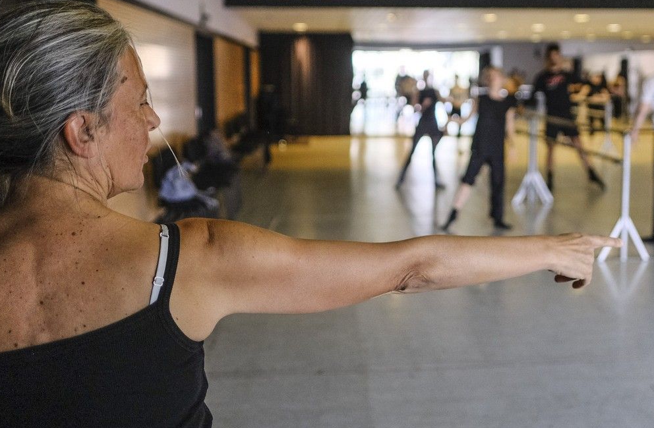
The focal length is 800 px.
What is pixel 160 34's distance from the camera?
7872 mm

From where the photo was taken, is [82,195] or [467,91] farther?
[467,91]

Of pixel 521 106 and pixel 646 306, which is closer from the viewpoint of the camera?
pixel 646 306

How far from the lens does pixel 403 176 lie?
10529 millimetres

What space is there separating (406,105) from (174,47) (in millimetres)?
19340

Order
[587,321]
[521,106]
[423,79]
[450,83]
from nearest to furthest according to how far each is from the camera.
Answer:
[587,321]
[423,79]
[521,106]
[450,83]

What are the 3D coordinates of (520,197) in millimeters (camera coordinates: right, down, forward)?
(2225, -194, 9168)

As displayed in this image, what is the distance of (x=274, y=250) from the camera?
110cm

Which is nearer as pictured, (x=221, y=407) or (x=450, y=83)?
(x=221, y=407)

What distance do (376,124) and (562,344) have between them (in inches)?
828

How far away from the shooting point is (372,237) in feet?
23.7

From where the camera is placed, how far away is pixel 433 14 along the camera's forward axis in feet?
46.2

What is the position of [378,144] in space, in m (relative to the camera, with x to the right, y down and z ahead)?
(1.16, -1.56, 17.82)

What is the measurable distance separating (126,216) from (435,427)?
2.45 m

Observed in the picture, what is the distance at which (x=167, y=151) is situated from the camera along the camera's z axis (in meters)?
7.47

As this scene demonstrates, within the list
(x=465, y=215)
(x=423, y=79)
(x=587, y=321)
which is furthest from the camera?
(x=423, y=79)

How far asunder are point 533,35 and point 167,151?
16718mm

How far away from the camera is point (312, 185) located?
10900mm

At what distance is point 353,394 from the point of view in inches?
144

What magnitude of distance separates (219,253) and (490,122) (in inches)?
260

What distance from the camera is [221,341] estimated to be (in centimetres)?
445

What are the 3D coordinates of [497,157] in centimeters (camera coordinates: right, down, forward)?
(159, -53, 743)

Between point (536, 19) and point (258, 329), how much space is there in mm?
12268
